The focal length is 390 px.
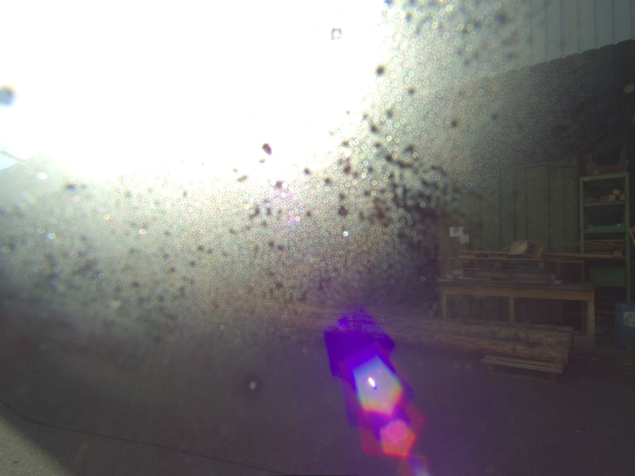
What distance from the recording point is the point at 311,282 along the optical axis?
9879 millimetres

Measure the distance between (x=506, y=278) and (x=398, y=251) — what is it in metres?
6.13

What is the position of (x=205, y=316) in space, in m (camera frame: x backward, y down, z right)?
(-8.74, 1.71, -2.52)

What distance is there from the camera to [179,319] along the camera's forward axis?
855cm

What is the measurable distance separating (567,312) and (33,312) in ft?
37.8

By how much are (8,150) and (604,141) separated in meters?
21.2

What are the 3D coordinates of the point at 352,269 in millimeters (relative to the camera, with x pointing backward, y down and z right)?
(-9686, 758, 867)

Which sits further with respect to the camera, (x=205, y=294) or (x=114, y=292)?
(x=114, y=292)

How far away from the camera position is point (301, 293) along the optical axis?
36.7ft

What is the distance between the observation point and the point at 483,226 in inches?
303

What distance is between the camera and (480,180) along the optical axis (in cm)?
774

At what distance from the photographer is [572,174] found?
6845 mm

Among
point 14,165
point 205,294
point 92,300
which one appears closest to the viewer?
point 205,294

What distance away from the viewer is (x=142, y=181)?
2036 centimetres

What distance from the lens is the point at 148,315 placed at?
29.7 feet

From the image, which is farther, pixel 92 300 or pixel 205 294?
pixel 92 300

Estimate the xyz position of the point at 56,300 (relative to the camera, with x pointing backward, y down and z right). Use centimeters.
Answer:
(-1200, 188, -814)

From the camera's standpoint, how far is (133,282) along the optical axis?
51.1 feet

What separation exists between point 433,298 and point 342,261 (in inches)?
94.8

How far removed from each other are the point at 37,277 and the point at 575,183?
708 inches

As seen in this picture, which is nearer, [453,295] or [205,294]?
[453,295]

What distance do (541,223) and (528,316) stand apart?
164 cm

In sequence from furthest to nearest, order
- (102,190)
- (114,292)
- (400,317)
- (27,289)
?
(102,190) > (27,289) > (114,292) > (400,317)
